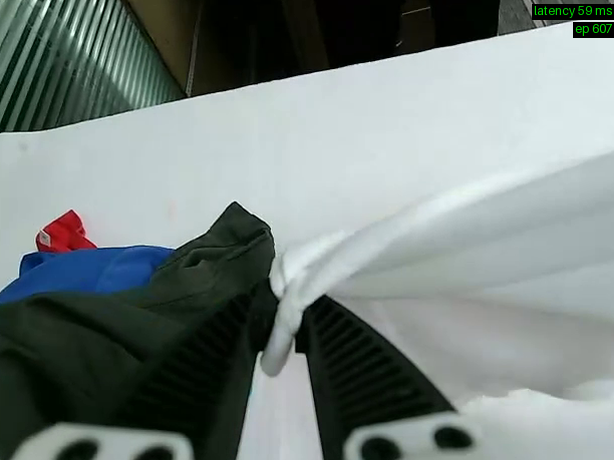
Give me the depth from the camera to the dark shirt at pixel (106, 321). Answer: around 0.291 m
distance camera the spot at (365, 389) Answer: around 0.091 m
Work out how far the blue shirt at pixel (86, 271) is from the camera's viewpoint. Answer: around 0.395 m
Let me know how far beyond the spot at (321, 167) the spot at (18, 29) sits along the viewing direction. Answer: around 0.310 m
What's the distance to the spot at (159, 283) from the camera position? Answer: around 0.368 m
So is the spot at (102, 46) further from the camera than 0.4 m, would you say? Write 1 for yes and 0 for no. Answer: 1
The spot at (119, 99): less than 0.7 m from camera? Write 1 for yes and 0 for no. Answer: 0
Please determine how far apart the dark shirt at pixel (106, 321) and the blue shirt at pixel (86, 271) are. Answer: around 0.124 m
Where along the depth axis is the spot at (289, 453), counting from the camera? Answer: around 0.339 m
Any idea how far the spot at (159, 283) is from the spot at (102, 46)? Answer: around 0.842 m
